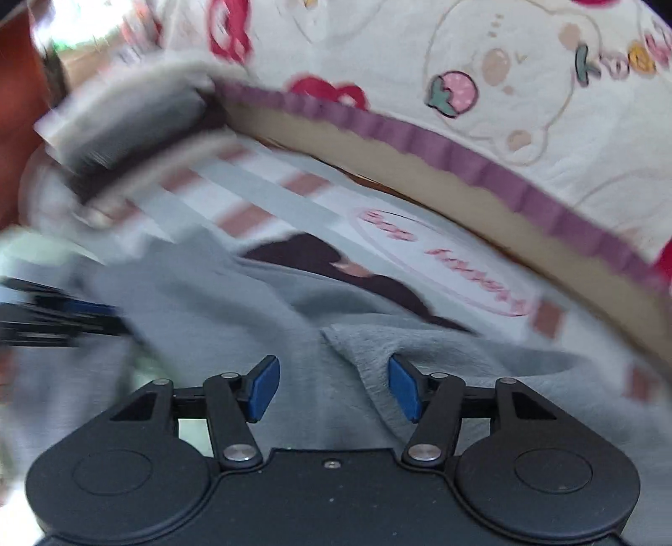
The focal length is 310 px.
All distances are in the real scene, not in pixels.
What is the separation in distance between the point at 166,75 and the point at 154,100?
5.4 cm

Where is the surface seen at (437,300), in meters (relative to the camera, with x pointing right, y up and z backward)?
(0.121, -0.013, -0.321)

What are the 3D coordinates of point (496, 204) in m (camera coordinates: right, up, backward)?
(0.226, 0.114, -0.355)

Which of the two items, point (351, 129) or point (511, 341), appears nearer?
point (511, 341)

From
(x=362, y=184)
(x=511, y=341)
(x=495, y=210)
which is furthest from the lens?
(x=362, y=184)

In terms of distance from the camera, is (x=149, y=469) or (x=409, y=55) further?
(x=409, y=55)

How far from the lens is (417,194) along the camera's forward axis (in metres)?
0.43

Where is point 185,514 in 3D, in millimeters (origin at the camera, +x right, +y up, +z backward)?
(-23, -37, -36)

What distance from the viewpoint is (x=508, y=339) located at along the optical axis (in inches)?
11.27

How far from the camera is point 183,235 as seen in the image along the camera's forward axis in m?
0.40

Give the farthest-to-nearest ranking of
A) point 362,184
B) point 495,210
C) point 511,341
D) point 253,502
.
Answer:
1. point 362,184
2. point 495,210
3. point 511,341
4. point 253,502

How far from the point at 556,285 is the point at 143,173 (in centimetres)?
73.4

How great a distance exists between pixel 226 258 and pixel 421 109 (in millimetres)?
316

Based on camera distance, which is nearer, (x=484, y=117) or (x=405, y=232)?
(x=484, y=117)

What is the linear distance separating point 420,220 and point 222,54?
1.725ft

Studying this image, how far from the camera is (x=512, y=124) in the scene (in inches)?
10.84

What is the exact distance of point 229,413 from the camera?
2.75 inches

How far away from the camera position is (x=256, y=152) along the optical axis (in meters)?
0.55

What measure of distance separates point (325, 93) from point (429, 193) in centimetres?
22.7

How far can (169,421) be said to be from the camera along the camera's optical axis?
65mm

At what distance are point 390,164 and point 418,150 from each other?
0.06 metres

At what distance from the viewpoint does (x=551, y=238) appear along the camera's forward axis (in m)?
0.32

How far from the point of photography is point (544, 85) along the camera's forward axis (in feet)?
0.71
